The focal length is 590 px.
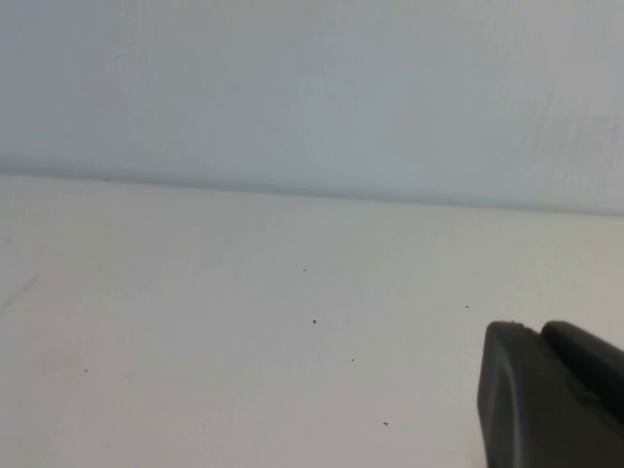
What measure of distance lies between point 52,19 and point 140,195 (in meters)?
0.23

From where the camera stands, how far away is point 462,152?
2.433ft

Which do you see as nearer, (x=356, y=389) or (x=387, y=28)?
(x=356, y=389)

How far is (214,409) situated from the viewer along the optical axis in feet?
1.26

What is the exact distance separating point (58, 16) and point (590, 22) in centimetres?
61.5

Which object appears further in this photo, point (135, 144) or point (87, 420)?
point (135, 144)

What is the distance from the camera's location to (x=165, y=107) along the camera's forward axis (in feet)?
2.46

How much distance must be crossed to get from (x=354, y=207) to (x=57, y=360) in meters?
0.42

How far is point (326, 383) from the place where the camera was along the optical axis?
414 millimetres

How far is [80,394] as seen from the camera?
0.40m

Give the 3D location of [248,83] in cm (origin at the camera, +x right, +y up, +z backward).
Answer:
(-7.4, 19.4, -72.3)

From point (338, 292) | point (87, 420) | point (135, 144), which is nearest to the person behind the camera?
point (87, 420)

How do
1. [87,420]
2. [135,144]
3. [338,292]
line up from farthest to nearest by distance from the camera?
[135,144], [338,292], [87,420]

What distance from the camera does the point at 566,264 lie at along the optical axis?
0.61 metres

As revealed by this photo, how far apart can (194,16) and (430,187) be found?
0.36m

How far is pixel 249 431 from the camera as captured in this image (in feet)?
1.21

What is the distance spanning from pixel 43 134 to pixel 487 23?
0.57m

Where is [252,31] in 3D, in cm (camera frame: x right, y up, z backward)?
(-6.6, 24.7, -69.3)

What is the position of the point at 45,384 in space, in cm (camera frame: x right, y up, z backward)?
(-17.8, -9.7, -40.3)

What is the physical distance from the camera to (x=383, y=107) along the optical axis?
0.72 metres

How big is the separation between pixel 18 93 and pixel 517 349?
0.80 metres

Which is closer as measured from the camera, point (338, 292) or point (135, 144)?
point (338, 292)

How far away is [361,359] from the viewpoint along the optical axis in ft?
1.45
